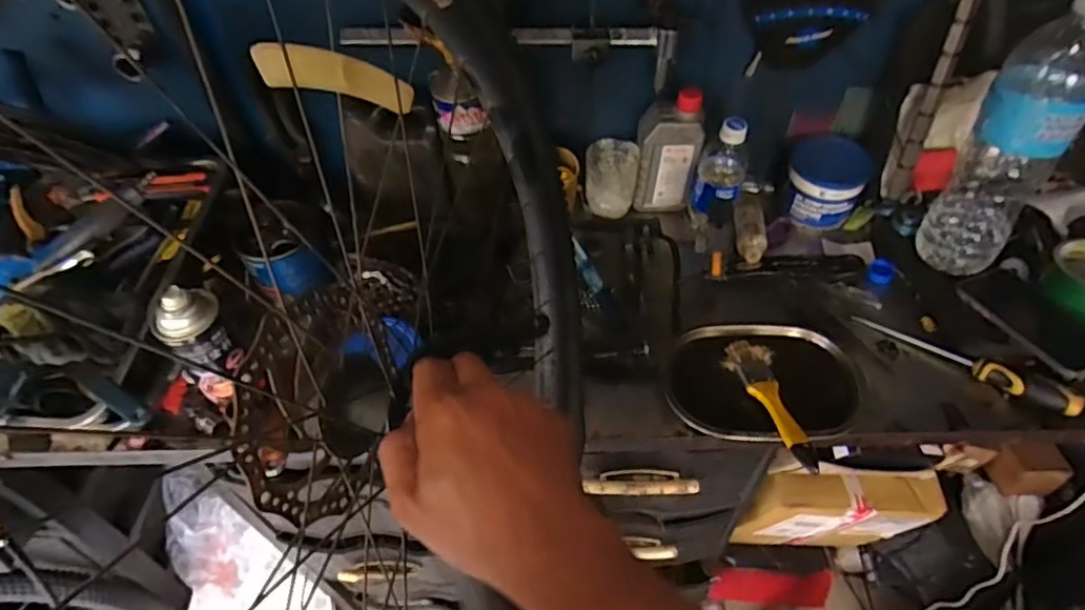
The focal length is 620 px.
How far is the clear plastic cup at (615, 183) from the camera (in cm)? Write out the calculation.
Edge pixels: (612, 137), (612, 219)
True size ~ 11.5 cm
Size in the image = 219 - 137 = 82 px
Distance = focal length * true size / size in the image = 620 * 11.5 / 82 = 87.0 cm
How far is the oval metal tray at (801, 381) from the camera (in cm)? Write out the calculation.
Edge pixels: (667, 382), (860, 382)
True size ~ 21.9 cm
Size in the image = 860 - 667 = 193 px
Distance = focal length * true size / size in the image = 620 * 21.9 / 193 = 70.4 cm
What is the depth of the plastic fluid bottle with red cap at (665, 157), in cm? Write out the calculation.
Edge pixels: (682, 88), (671, 211)
True size ~ 16.9 cm
Size in the image = sqrt((682 - 671)**2 + (211 - 88)**2) = 123 px
Distance = focal length * true size / size in the image = 620 * 16.9 / 123 = 85.2 cm
